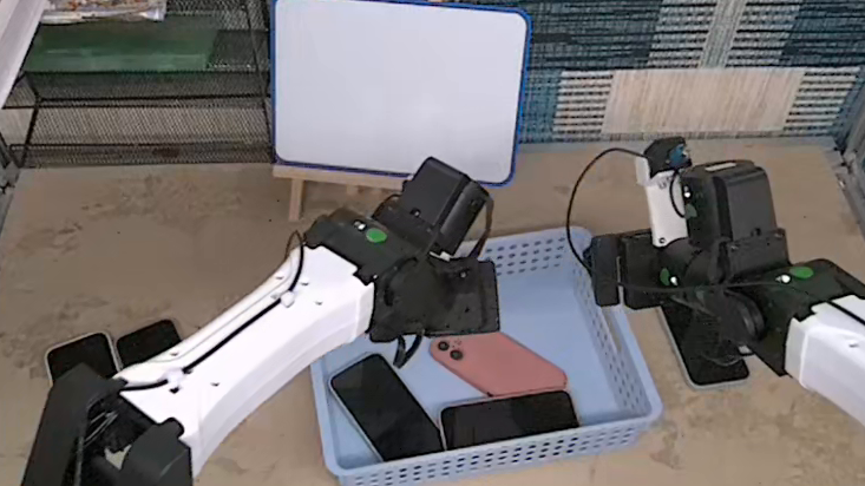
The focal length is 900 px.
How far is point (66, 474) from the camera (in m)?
0.505
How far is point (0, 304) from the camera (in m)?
1.093
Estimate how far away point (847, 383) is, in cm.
57.1
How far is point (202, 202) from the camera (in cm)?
117.8
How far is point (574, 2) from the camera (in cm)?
110.3
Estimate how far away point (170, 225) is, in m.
1.151
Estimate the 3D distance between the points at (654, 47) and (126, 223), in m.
0.717
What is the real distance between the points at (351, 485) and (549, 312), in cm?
32.4
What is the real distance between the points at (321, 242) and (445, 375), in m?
0.420
